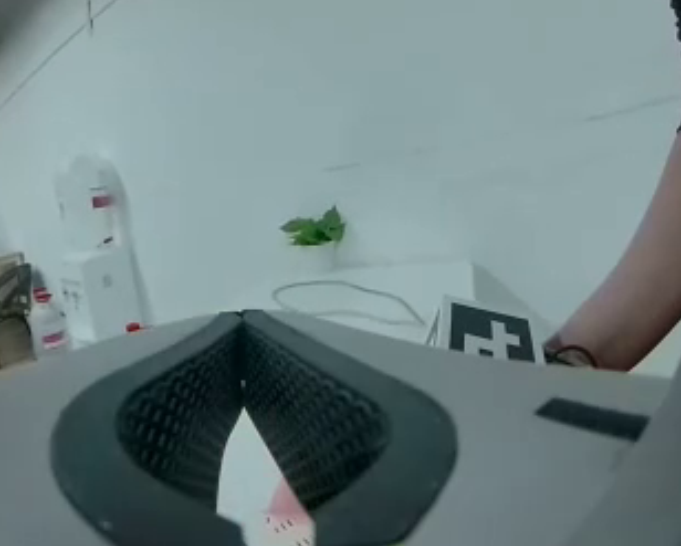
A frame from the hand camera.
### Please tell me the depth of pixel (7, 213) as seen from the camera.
around 206.1 cm

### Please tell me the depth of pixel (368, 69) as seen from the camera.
around 91.0 cm

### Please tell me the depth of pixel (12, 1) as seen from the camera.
around 131.2 cm

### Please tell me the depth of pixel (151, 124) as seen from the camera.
around 121.7 cm

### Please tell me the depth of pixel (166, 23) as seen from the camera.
around 102.6 cm

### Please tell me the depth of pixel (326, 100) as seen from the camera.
around 97.8 cm

